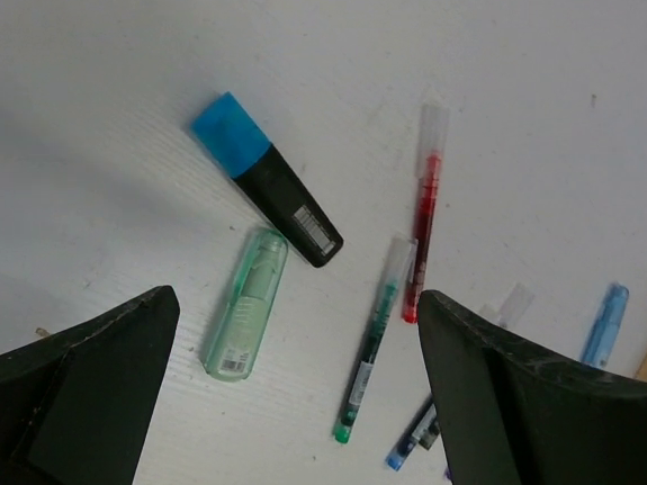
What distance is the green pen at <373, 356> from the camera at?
About 28.9 centimetres.
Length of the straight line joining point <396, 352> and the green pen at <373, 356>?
Around 2.8 centimetres, point to point.
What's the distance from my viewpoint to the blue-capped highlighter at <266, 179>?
22.2 centimetres or so.
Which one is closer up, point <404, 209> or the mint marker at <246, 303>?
Closer: the mint marker at <246, 303>
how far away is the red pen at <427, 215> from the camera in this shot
I'd say 28.8 centimetres.
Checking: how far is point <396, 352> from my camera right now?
31.0 centimetres or so.
